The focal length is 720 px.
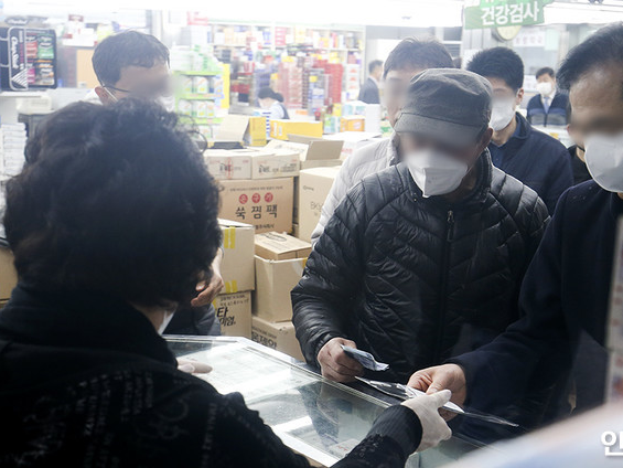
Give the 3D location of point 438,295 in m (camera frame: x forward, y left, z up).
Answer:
(1.99, -0.35, -0.17)

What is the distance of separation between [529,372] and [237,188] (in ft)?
9.96

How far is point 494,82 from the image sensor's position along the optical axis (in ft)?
11.8

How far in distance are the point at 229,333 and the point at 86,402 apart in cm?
304

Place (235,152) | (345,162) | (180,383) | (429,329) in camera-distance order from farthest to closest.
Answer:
(235,152)
(345,162)
(429,329)
(180,383)

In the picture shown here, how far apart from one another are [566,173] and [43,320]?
270 cm

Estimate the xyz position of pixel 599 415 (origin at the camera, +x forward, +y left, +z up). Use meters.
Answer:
(0.67, -0.27, -0.17)

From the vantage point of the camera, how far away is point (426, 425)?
144cm

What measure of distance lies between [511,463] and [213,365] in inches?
55.0

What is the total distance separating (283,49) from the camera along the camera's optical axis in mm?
13566

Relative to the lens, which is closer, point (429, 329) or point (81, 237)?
point (81, 237)

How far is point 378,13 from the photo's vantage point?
9459 mm

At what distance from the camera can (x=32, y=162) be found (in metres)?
1.14

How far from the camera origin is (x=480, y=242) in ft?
6.56

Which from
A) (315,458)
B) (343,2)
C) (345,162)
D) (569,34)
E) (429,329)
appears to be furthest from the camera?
(569,34)

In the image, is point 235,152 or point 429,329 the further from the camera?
point 235,152

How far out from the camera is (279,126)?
742 cm

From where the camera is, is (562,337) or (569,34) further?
(569,34)

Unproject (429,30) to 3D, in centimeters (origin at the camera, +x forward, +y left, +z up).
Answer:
(1430, -237, 408)

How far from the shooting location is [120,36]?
302 cm

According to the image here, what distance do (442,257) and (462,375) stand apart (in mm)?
373

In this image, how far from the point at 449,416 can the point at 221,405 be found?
770 mm

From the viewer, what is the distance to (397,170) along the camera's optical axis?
218 centimetres
